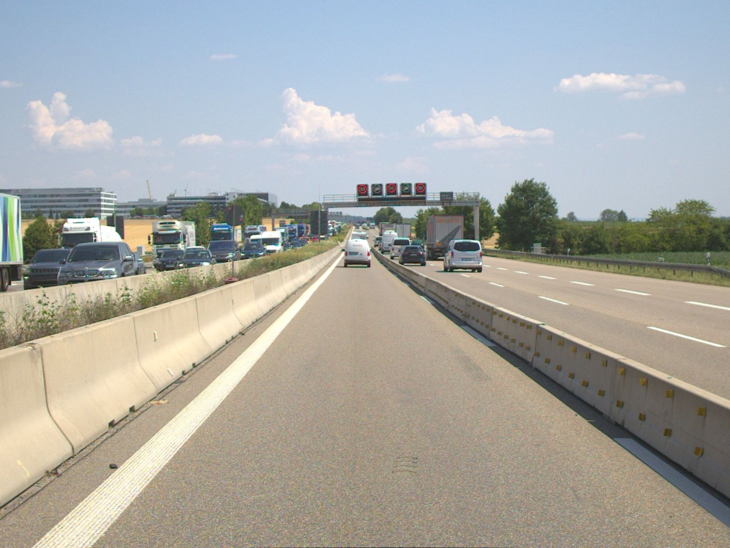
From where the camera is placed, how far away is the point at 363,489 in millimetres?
9882

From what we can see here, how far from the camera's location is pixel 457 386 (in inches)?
675

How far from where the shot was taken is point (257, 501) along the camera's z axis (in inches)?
367

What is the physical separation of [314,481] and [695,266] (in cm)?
6595

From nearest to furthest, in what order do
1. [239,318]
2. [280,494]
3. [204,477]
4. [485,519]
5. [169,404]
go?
[485,519] → [280,494] → [204,477] → [169,404] → [239,318]

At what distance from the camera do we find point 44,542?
8061 millimetres

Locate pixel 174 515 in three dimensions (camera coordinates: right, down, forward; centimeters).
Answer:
(-108, 136, 886)

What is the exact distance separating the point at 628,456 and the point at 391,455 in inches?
68.9

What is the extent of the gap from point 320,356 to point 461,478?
1119 centimetres

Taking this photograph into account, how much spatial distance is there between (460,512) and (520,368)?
422 inches

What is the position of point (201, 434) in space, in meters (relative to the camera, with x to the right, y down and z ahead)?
(-1.32, 1.29, 12.66)

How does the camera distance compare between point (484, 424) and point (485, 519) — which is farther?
point (484, 424)

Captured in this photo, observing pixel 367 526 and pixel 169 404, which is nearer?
pixel 367 526

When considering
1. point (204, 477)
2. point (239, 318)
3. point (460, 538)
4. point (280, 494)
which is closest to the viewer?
point (460, 538)

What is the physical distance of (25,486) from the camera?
925 cm

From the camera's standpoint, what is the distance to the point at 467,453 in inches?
459

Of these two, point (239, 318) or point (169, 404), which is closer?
point (169, 404)

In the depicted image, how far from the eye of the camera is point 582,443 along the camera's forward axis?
12.3 m

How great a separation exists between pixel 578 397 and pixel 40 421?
711cm

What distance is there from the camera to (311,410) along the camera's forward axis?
14.4m

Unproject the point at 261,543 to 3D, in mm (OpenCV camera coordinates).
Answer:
(-536, 1382, 8099)

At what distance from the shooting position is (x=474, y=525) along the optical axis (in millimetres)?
8704

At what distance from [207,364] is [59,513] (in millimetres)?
10324
